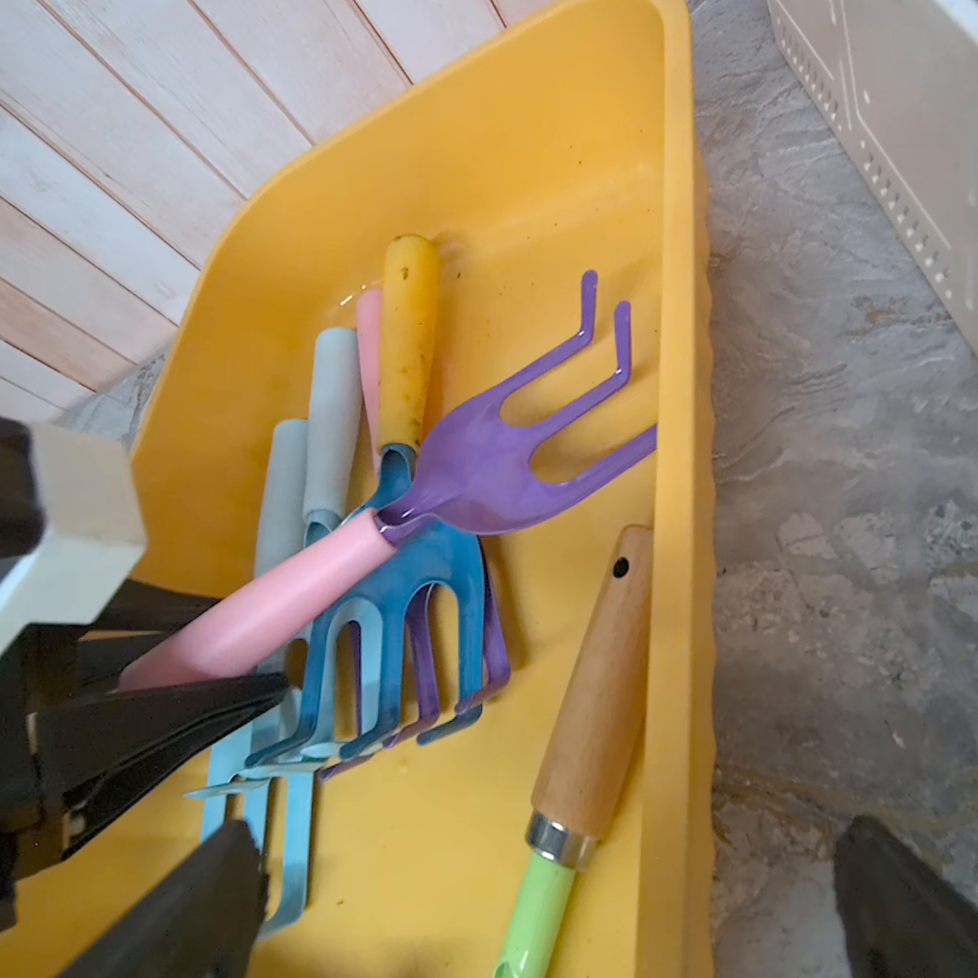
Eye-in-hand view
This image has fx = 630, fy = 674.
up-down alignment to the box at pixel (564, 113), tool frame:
up by 10.3cm
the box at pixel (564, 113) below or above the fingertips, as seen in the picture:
above
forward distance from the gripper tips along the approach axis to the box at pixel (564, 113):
23.5cm
